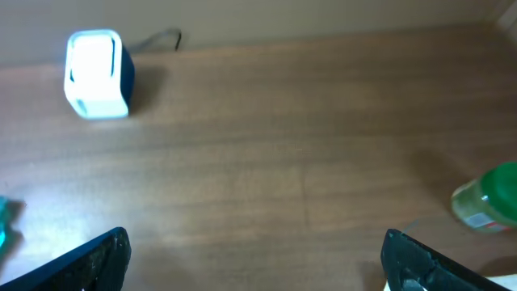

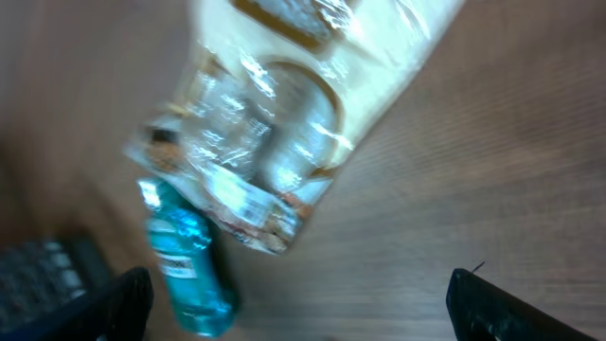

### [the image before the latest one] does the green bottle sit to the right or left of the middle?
right

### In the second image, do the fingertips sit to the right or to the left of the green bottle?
right

